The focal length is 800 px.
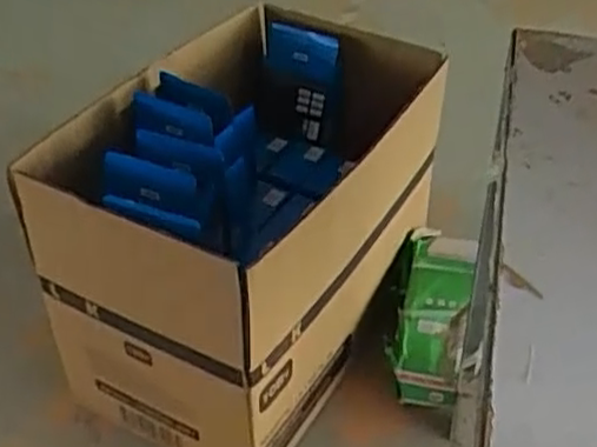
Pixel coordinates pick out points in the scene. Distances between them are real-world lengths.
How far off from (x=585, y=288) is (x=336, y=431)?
3.137ft

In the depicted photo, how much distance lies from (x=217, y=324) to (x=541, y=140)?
0.506 metres

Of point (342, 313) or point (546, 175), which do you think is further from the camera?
point (342, 313)

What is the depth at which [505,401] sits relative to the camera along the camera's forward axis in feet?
1.670

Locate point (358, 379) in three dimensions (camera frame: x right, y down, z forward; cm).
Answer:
(11.8, 30.2, 156.1)

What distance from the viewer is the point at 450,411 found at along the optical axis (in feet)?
4.591

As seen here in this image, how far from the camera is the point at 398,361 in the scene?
1425mm

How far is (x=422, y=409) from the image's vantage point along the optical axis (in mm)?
1429

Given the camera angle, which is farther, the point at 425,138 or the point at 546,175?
the point at 425,138

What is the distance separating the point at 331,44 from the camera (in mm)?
1491

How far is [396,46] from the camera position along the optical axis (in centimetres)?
145.1

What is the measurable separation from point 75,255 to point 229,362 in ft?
0.886

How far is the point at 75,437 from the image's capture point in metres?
1.451

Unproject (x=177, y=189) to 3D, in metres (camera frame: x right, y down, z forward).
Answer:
(-0.167, -0.047, 1.129)

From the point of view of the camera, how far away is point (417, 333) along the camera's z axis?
1412 millimetres

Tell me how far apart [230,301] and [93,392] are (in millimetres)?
464

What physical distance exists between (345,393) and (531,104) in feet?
2.834

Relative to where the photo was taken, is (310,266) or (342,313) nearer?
(310,266)

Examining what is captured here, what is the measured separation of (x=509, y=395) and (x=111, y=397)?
37.72 inches

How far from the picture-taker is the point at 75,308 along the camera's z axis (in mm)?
1249

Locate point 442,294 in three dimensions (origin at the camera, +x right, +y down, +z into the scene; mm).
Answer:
(269, 133, 1479)

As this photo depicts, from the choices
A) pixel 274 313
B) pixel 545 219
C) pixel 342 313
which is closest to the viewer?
pixel 545 219

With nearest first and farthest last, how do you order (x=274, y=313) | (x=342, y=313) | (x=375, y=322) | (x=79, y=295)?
(x=274, y=313)
(x=79, y=295)
(x=342, y=313)
(x=375, y=322)
